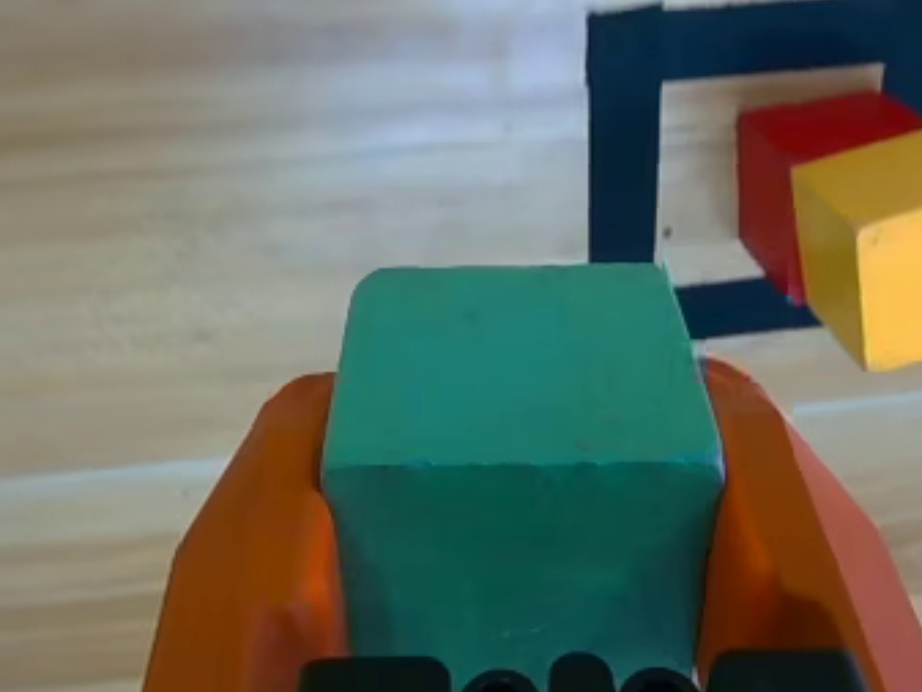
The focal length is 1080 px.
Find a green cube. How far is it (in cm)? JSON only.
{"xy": [526, 449], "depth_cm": 11.2}
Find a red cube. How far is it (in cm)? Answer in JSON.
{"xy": [786, 135], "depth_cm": 27.9}
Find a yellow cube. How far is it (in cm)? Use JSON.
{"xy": [915, 222], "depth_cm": 22.9}
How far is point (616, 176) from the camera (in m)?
0.304
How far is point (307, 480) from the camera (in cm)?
11.6
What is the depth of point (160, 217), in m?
0.298
